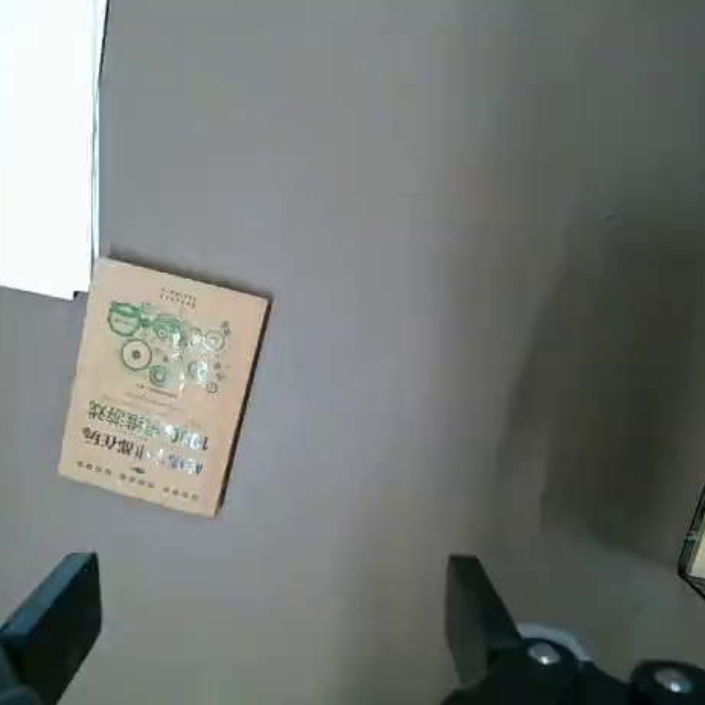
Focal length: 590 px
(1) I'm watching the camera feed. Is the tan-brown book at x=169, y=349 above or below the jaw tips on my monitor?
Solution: Above
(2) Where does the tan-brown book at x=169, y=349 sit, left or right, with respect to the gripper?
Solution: Left
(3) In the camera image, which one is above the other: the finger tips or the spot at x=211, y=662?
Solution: The finger tips
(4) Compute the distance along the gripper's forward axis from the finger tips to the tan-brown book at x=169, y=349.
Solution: 428 mm
